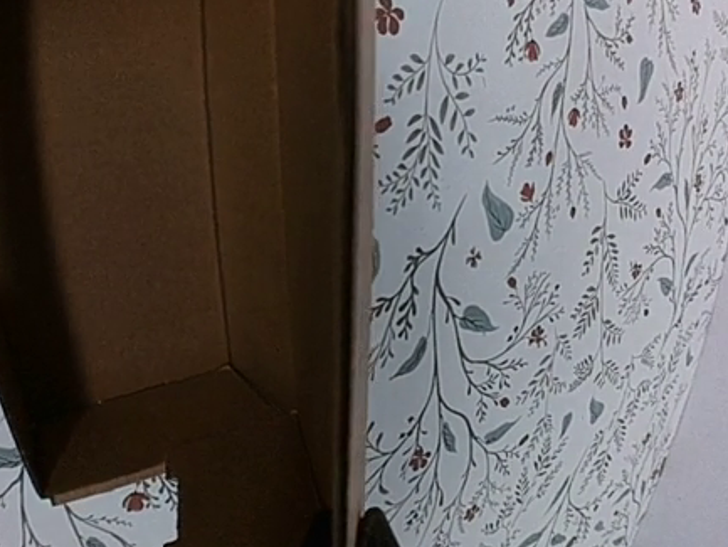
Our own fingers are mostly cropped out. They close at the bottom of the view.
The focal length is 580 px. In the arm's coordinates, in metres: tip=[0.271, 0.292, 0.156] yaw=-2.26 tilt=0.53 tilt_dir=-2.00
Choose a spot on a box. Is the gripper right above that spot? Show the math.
Box: at (153, 53)
Going straight down, the gripper lands at: (159, 282)
Offset right in the image: about 0.005 m
Offset up in the image: about 0.085 m
Image right, in the arm's axes = (cos(yaw), sin(yaw)) = (cos(-2.26), sin(-2.26)) = (-0.636, -0.772)
Image up, in the arm's axes = (-sin(yaw), cos(yaw)) = (0.772, -0.636)
Move = offset right * image right + offset up * image up = 0.005 * (-0.636, -0.772) + 0.085 * (0.772, -0.636) = (0.062, -0.058) m
New position = tip + move = (0.271, 0.292) + (0.062, -0.058) = (0.333, 0.234) m
Distance to move = sqrt(0.062^2 + (-0.058)^2) = 0.085 m
Lined up (within 0.02 m)? 0.085 >= 0.02, so no
